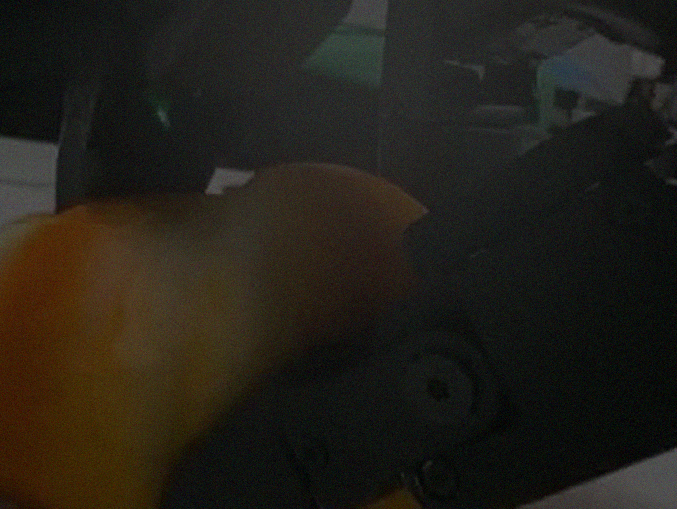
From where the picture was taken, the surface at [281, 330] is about 110mm away.
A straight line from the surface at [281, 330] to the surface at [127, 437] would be 22mm long.
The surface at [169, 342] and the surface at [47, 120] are 701mm apart.
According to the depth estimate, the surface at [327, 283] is 112mm from the camera.
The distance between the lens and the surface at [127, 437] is 110mm.
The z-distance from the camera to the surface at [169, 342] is 108mm.
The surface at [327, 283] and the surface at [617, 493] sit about 107mm from each other.
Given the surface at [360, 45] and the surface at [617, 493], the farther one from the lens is the surface at [360, 45].
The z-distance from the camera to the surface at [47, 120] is 759mm.
